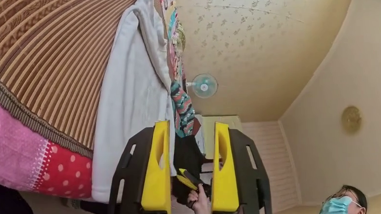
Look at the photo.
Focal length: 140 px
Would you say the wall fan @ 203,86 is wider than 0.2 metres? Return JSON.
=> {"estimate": true}
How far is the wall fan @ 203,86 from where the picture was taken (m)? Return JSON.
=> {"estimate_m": 2.10}
